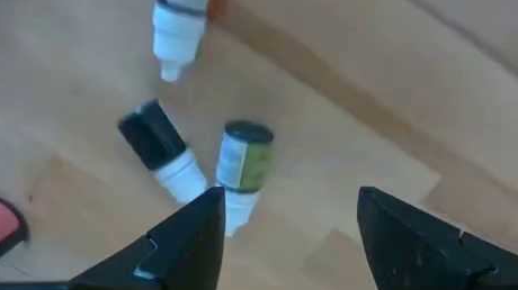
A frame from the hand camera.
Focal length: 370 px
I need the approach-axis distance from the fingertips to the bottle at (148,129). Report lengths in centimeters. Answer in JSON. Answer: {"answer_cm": 3.3}
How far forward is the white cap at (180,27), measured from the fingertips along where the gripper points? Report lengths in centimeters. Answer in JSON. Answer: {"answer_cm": 3.2}
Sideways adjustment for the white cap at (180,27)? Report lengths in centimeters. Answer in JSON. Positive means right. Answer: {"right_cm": -3.9}
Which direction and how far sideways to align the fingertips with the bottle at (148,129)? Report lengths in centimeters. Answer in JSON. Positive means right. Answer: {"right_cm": -5.4}
